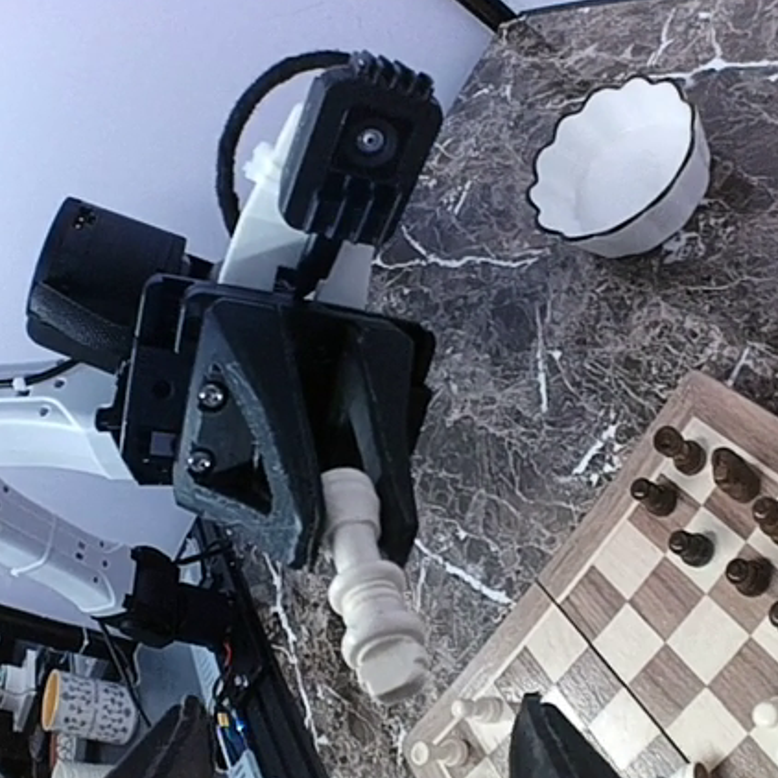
fingertip-to-small white scalloped dish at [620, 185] lateral offset: 0.185 m right
measured fingertip distance to the board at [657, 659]: 0.223 m
gripper lateral delta to the white pawn at [452, 751]: 0.052 m right
the small white scalloped dish distance along gripper axis: 0.375 m
the white pawn at [452, 751] forward distance from tips along the gripper's axis: 0.145 m
